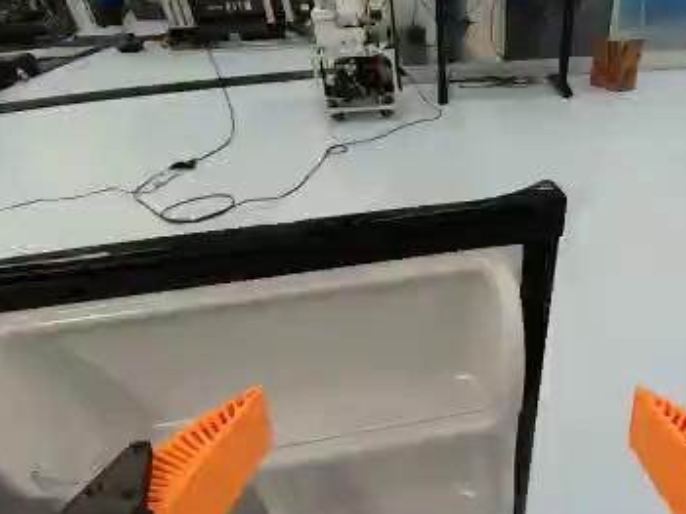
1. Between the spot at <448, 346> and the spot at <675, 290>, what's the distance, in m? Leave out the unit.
1.370
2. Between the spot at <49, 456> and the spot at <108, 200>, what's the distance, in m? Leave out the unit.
2.419
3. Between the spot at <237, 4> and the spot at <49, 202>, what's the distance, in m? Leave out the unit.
3.888
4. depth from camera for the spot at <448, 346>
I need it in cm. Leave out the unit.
39.7
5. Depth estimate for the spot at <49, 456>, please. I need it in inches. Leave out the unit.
14.8
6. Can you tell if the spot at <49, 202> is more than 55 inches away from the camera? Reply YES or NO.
YES
